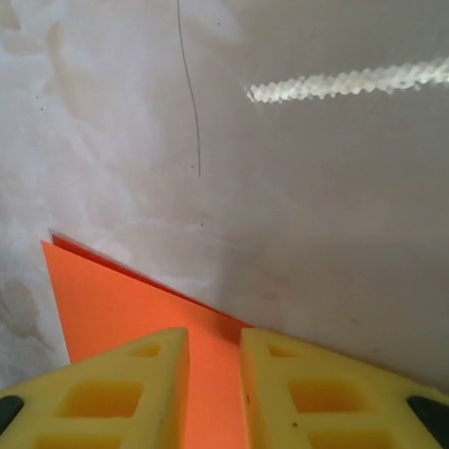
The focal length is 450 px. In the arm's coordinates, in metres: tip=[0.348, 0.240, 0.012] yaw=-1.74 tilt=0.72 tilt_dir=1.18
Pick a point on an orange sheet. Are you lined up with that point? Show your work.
Orange sheet: pixel (111, 307)
Spot straight below the gripper: (231, 338)
Gap right in the picture ≈ -0.043 m
Gap up in the picture ≈ -0.011 m, ignoring height (the point only appears above the landing spot because of the viewpoint)
Picture right, in the arm's axes = (cos(yaw), sin(yaw)) = (cos(-1.74), sin(-1.74)) = (-0.168, -0.986)
Picture up, in the arm's axes = (-sin(yaw), cos(yaw)) = (0.986, -0.168)
Move = gap right * picture right + gap up * picture up = -0.043 * (-0.168, -0.986) + (-0.011) * (0.986, -0.168) = (-0.004, 0.044) m
Target = tip + move = (0.348, 0.240) + (-0.004, 0.044) = (0.344, 0.284) m
Length of the move = sqrt((-0.004)^2 + 0.044^2) = 0.044 m
Lined up (within 0.02 m)? 0.044 >= 0.02, so no
